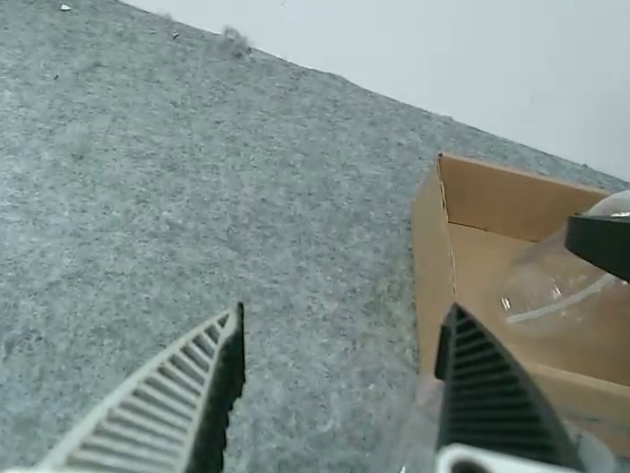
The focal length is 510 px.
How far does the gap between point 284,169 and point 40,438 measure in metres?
0.21

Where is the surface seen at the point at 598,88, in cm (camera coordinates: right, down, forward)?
(23.5, -12.2, 43.0)

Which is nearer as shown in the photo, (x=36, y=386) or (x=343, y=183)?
(x=36, y=386)

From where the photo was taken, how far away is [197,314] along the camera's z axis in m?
0.25

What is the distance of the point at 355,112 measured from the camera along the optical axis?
41.8 cm

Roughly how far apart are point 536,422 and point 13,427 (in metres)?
0.20

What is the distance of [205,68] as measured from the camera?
39.9 centimetres

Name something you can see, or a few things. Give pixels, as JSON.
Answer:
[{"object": "box", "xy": [430, 257]}]

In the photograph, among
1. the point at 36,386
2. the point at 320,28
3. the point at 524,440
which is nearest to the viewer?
the point at 524,440

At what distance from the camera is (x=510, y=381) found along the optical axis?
9.0cm

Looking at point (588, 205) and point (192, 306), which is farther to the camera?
point (588, 205)

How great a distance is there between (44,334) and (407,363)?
0.17m

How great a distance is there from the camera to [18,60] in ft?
1.15

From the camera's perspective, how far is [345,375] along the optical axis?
0.25 m

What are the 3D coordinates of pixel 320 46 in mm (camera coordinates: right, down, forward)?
(5, -178, 480)

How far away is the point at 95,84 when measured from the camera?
1.159 feet

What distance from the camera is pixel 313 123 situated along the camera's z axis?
0.38 meters

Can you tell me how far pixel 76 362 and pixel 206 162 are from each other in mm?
150
